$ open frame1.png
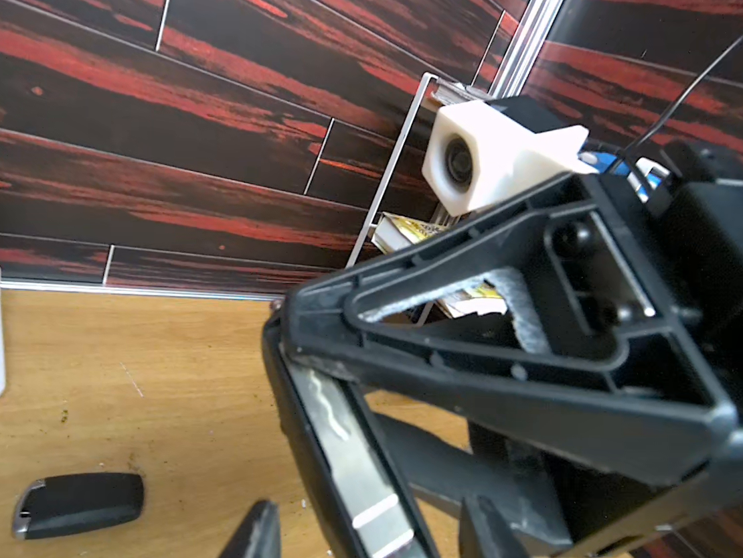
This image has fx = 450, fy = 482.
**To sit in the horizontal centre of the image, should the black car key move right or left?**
Right

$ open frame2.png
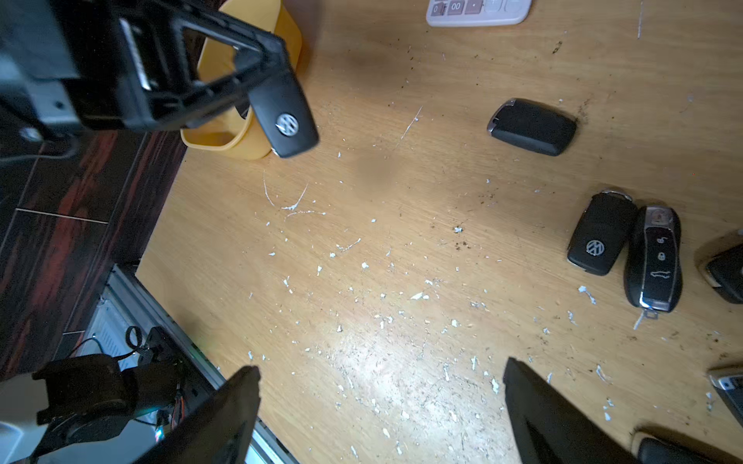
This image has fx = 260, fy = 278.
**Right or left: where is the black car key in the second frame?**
Right

